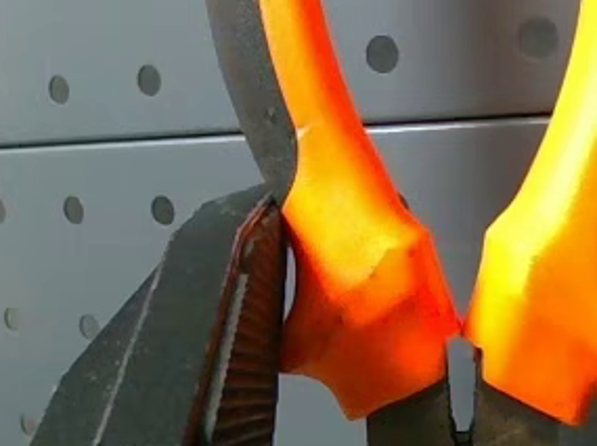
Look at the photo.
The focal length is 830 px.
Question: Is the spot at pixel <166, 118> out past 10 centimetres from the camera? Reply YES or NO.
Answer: YES

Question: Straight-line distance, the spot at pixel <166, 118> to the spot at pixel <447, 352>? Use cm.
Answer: about 8.9 centimetres

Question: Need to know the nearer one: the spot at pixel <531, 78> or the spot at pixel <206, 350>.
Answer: the spot at pixel <206, 350>

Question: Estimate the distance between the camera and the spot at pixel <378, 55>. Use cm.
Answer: about 13.2 centimetres

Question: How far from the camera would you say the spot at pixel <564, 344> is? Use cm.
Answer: about 8.2 centimetres

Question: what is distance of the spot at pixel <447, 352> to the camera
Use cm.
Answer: about 8.8 centimetres

